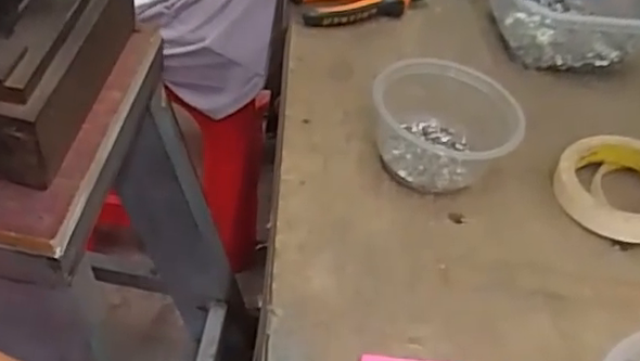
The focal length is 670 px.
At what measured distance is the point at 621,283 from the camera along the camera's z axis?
0.513 m

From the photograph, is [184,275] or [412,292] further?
[184,275]

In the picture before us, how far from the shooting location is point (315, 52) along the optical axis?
0.652 meters

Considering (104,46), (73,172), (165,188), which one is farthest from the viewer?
(165,188)

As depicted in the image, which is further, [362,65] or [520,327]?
[362,65]

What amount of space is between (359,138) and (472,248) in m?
0.131

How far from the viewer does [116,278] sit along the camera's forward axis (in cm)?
107.1

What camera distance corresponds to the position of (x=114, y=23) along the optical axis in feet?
2.324

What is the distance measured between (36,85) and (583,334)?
431mm

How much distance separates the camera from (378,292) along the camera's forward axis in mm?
467

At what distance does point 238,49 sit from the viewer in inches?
36.46

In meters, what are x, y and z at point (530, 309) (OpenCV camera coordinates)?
(0.148, 0.091, 0.488)

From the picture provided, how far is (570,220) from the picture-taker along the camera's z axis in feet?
1.796

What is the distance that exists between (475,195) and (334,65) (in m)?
0.189

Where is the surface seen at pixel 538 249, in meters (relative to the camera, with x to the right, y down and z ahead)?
(0.165, 0.052, 0.525)

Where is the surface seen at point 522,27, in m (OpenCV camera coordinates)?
(0.201, -0.153, 0.686)

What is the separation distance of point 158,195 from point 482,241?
1.617 feet

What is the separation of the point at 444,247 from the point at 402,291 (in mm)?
57

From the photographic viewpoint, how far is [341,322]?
44.8 cm

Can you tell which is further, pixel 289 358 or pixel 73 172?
pixel 73 172

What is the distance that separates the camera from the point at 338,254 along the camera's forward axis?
1.600 ft

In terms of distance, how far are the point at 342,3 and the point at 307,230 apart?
291mm

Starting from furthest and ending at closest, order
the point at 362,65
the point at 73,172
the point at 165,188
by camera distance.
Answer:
the point at 165,188
the point at 362,65
the point at 73,172
